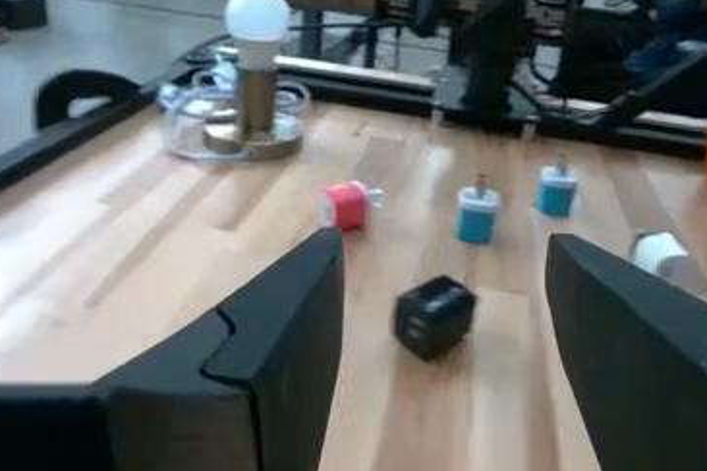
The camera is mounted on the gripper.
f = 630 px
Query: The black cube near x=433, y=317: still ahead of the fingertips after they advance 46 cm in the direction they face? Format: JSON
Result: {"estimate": false}
